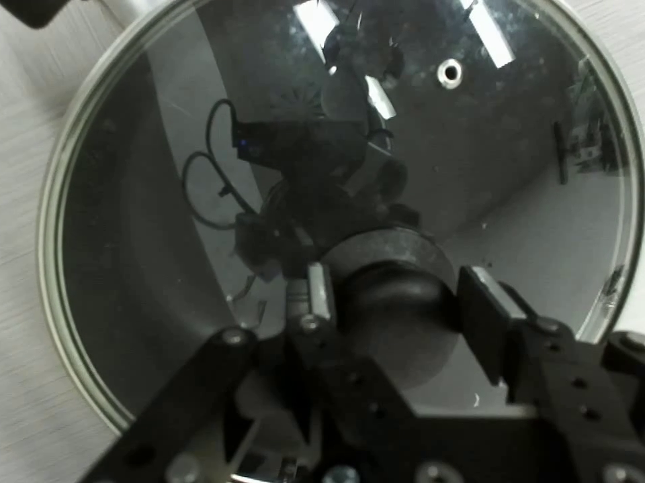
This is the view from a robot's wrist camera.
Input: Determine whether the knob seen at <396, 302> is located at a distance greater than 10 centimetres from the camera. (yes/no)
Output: Yes
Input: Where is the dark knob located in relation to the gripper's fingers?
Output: Between the gripper's fingers
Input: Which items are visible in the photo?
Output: A round glass lid with a dark knob, a black robotic gripper and a light surface are visible.
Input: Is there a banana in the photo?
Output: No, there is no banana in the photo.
